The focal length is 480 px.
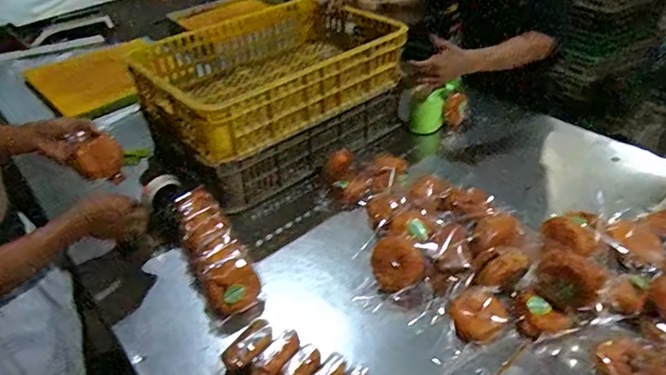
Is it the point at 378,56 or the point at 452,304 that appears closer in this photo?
the point at 452,304

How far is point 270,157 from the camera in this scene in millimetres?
1132

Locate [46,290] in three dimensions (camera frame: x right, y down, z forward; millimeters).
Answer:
(-568, 204, 946)

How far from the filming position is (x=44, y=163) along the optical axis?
975 millimetres

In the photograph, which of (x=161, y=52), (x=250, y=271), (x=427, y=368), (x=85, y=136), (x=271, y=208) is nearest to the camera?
(x=427, y=368)

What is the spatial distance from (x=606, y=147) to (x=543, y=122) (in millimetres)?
169

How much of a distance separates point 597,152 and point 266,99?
858 mm

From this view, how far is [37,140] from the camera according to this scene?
3.017 feet

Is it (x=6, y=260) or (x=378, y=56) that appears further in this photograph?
(x=378, y=56)

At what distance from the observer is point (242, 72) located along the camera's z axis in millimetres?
1490

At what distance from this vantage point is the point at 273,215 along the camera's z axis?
111.7 cm

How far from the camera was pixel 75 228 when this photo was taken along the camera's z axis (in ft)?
3.030

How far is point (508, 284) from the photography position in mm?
858

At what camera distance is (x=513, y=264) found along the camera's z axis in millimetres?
840

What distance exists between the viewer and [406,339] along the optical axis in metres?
0.836

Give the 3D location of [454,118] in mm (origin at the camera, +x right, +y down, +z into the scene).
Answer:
(343, -195, 1355)

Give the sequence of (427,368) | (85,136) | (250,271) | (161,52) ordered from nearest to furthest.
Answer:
(427,368), (250,271), (85,136), (161,52)

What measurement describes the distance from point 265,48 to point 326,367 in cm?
108.2

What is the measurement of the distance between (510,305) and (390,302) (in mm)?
207

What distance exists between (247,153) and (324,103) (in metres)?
0.226

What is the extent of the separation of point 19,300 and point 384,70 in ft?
3.161

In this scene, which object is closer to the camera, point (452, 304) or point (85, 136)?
point (452, 304)

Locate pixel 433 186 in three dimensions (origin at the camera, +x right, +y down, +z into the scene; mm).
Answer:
(213, -3, 1023)
